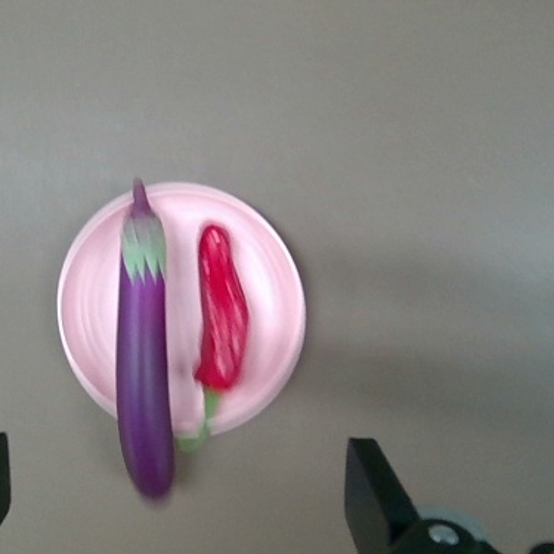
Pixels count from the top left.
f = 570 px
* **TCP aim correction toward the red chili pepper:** 1.5 cm right; 0.8 cm up
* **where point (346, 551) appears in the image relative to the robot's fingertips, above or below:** below
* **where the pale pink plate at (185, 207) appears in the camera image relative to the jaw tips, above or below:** above
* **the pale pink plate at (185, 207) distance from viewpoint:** 46.9 cm
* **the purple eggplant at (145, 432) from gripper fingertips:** 27.9 cm
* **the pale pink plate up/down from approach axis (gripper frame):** 7.4 cm up
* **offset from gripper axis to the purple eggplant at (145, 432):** 4.2 cm left; 9.5 cm down
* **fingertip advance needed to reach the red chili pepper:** 28.6 cm
